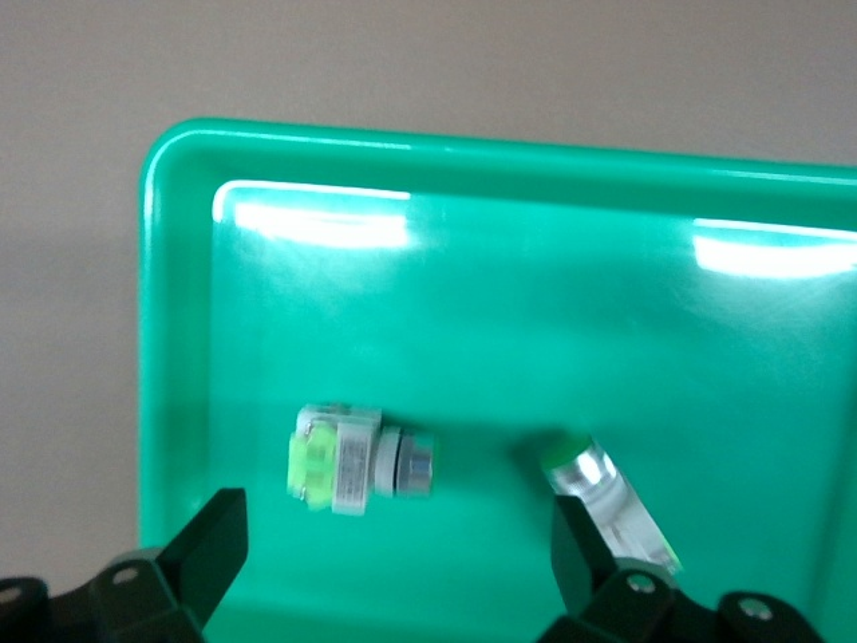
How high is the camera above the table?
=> The camera is at 235 mm.
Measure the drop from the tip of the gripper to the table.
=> I'd estimate 83 mm.
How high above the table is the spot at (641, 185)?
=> It's 20 mm up.
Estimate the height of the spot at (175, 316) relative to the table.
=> It's 16 mm up.
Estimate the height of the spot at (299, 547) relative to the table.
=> It's 0 mm up.
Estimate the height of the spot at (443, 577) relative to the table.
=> Its height is 0 mm.
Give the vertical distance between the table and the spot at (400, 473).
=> It's 27 mm up.
